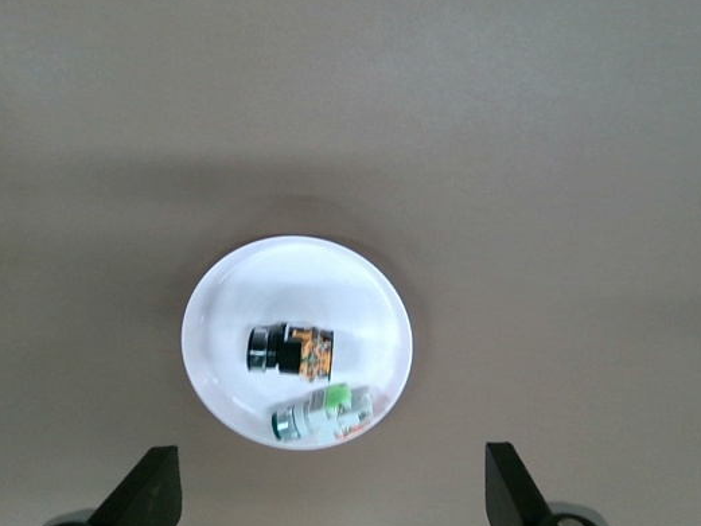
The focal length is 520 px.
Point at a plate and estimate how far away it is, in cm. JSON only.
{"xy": [296, 281], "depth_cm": 41.6}
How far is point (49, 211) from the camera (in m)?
0.40
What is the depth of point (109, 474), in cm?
46.7
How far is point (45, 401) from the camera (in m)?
0.45
